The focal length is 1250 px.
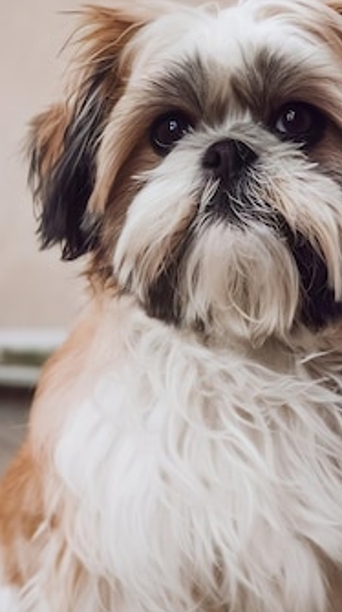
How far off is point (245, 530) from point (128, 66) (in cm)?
48

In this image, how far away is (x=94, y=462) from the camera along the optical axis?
49.6 inches

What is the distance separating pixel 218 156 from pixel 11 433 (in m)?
2.37

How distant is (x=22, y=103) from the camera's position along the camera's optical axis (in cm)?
478

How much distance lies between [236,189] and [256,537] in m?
0.34

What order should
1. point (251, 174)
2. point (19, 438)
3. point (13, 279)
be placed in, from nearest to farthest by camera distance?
point (251, 174)
point (19, 438)
point (13, 279)

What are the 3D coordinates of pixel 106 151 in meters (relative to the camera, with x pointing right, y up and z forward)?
(-0.06, 0.15, 1.22)

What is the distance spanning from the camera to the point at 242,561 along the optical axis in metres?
1.23

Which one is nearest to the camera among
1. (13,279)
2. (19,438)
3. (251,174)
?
(251,174)

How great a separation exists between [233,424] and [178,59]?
1.19 ft

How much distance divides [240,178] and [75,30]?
0.97 feet

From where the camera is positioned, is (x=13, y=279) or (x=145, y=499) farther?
(x=13, y=279)

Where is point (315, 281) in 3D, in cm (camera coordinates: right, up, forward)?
(14, 2, 119)

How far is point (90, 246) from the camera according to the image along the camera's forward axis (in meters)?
1.31

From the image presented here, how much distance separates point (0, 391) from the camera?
434 centimetres

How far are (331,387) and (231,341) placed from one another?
120mm

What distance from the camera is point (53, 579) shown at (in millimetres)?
1352

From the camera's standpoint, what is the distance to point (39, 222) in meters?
1.34

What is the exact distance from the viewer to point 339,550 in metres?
1.24

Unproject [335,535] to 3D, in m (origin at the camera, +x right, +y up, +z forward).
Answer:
(0.16, -0.23, 1.23)

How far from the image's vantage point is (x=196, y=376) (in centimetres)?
126

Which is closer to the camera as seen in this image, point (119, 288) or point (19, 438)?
point (119, 288)
